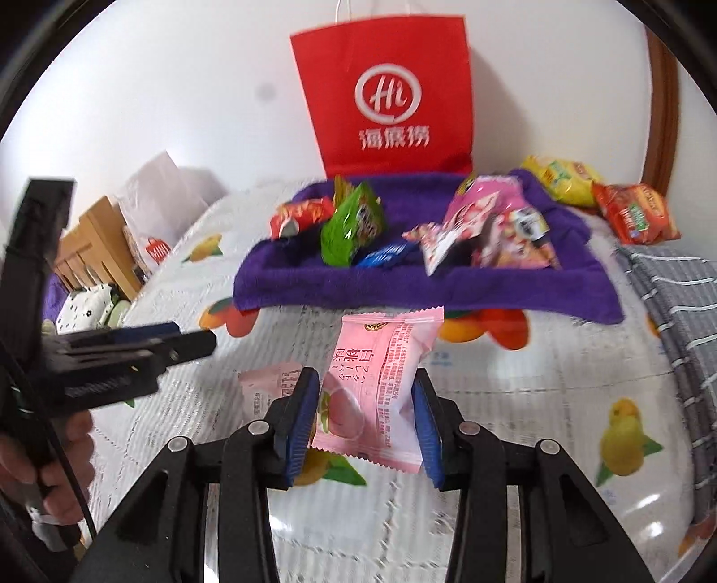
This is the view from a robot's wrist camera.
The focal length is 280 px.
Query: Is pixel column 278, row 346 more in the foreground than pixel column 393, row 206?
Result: yes
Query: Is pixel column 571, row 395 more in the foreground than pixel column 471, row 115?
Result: yes
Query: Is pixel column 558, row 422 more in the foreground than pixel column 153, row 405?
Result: yes
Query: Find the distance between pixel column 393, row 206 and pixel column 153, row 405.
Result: 0.368 m
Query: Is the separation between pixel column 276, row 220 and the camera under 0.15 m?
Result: no
